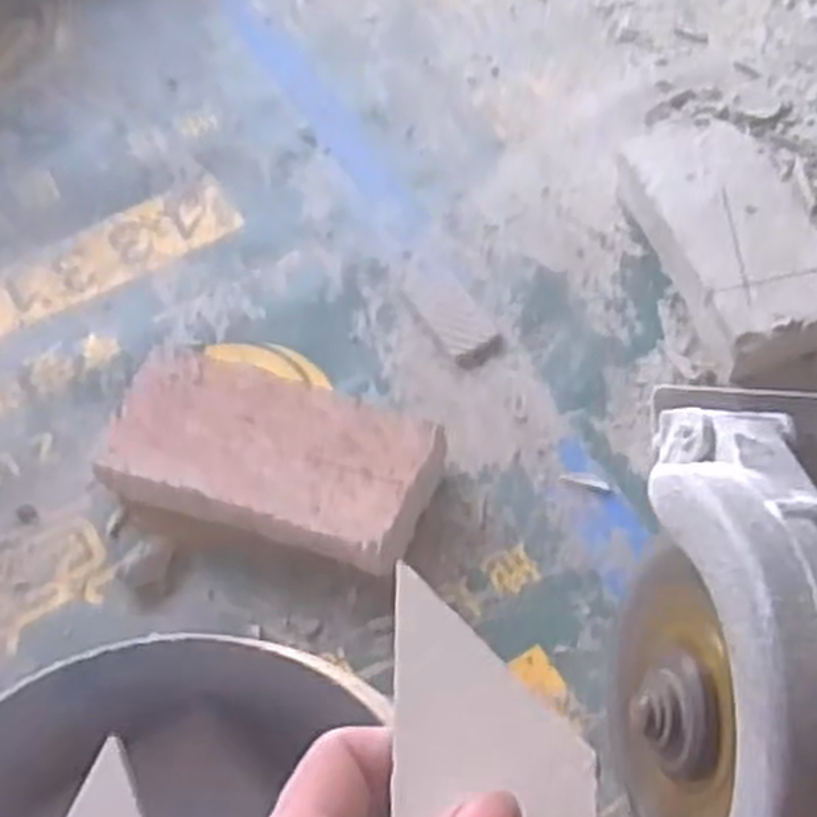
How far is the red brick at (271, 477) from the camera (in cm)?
71.6
